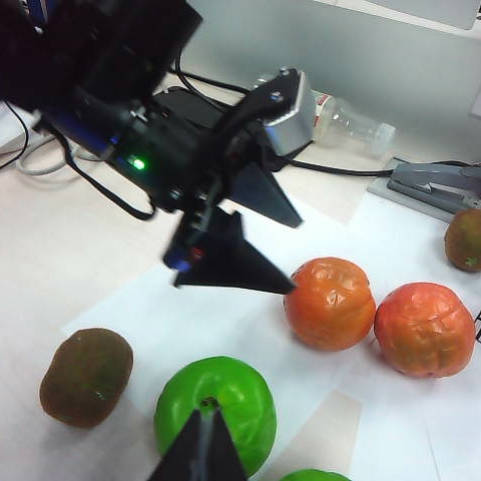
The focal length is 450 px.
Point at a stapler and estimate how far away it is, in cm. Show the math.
Position in the image: (437, 189)
Endpoints: (444, 220), (465, 166)
Apparent size = sqrt((465 - 444)^2 + (220 - 166)^2) = 58 px
Real size ≈ 6.4 cm
Depth = focal length * real size / apparent size = 450 * 6.4 / 58 = 49.7 cm
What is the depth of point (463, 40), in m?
0.516
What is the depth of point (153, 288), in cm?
43.8
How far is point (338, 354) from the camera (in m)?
0.393
